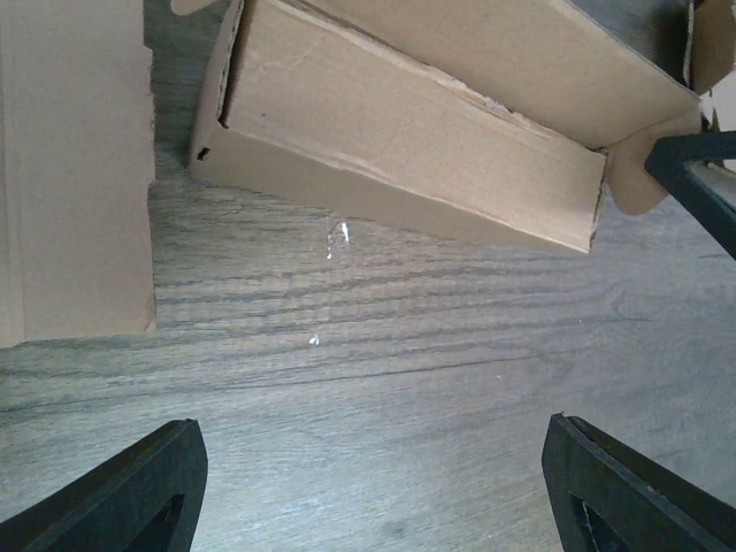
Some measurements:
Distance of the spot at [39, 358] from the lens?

18.8 cm

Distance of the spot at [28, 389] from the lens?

18.6 cm

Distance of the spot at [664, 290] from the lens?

39.9 cm

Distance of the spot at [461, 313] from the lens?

29.3 cm

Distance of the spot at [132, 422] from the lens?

20.3 cm

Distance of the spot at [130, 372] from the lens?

20.4 cm

